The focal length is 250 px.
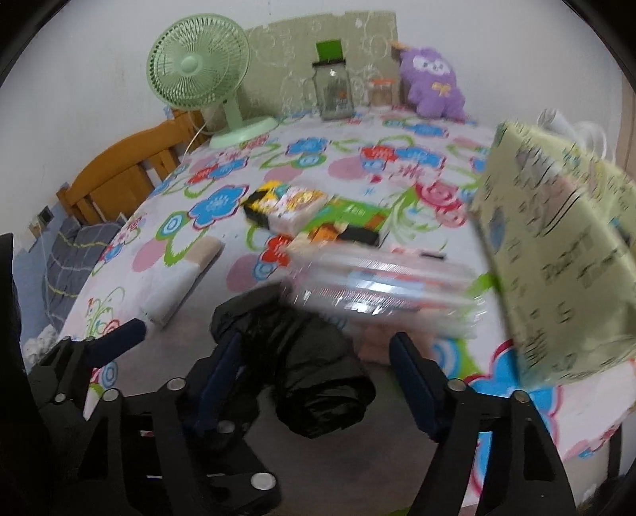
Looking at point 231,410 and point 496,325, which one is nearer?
point 231,410

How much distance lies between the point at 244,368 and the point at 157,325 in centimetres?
10.7

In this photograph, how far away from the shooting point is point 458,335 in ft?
0.40

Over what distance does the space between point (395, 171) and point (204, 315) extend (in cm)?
25.0

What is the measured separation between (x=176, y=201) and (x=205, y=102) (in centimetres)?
22.8

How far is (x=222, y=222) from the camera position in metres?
0.25

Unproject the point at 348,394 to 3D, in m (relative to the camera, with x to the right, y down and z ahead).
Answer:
(0.013, 0.047, 0.086)

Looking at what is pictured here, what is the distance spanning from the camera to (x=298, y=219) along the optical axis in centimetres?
19.3

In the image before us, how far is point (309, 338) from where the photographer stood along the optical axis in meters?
0.11

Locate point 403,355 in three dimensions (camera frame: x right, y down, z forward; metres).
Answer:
(0.036, 0.034, 0.092)

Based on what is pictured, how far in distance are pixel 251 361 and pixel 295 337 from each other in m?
0.03

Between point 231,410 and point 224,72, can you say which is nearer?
point 231,410

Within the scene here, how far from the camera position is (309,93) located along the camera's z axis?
509 mm

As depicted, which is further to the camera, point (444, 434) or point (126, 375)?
point (126, 375)

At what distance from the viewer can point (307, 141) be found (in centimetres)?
37.4

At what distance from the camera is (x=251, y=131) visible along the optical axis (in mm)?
454

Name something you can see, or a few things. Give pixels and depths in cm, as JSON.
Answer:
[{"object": "bench", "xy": [318, 457], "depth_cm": 9.8}]

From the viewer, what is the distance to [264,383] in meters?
0.11
